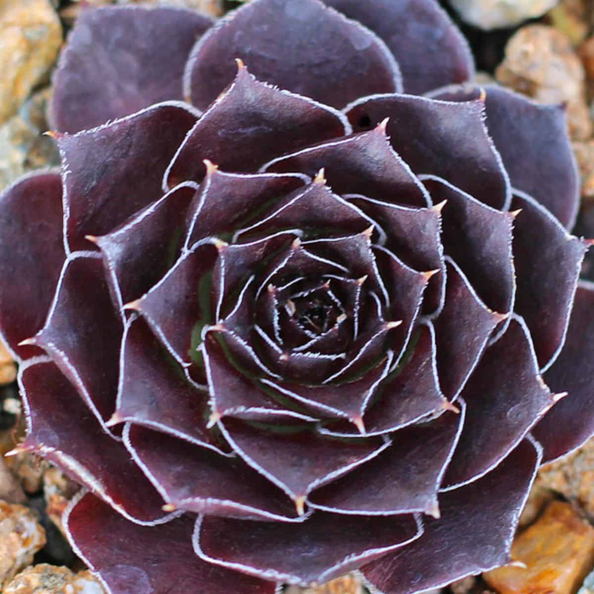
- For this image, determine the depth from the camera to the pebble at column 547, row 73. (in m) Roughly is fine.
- 0.19 m from the camera.
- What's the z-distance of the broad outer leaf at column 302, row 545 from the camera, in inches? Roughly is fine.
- 6 in.
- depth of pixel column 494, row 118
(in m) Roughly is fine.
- Pixel column 494, row 118 sits about 0.16 m away.
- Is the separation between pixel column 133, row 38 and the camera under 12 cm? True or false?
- False.
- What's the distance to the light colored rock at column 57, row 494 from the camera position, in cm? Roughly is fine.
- Approximately 16 cm.
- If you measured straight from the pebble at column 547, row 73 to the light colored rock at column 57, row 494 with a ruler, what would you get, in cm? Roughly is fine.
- About 10 cm.
